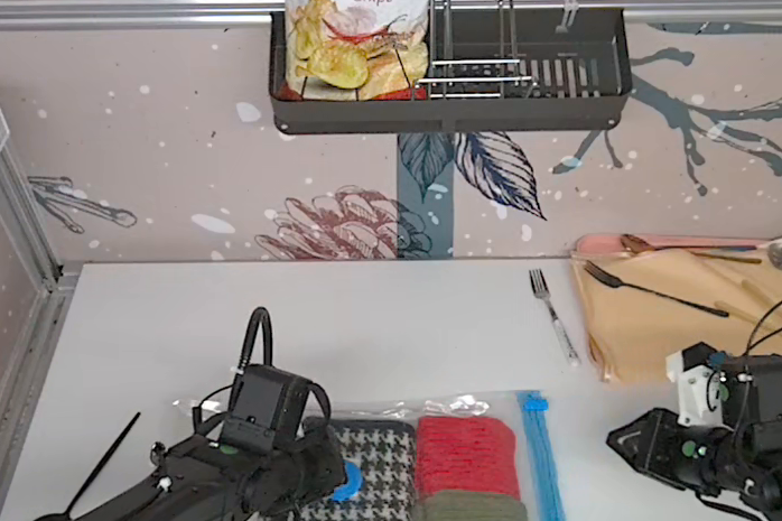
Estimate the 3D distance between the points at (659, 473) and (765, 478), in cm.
14.9
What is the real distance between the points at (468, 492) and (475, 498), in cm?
1.1
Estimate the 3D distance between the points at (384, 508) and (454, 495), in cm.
8.3
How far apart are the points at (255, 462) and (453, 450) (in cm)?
34.9
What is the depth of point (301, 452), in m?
0.807
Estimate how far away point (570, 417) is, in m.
1.052
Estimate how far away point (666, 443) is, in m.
0.807
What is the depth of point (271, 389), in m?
0.730
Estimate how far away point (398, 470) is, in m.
0.965
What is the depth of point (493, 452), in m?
0.990
